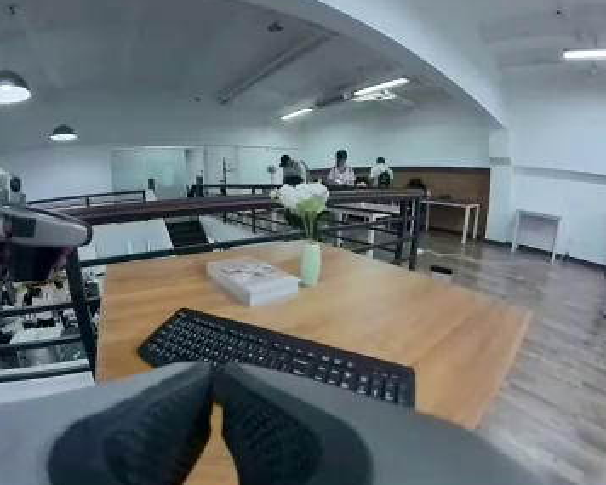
range to the surface at [120, 319]: 0.47 meters.
the keyboard at [280, 354] depth: 0.40 meters.
more distant: the surface at [274, 28] or the surface at [228, 39]: The surface at [228, 39].
the surface at [380, 215] depth: 3.03 meters.
the surface at [162, 89] distance from viewpoint: 4.54 meters.
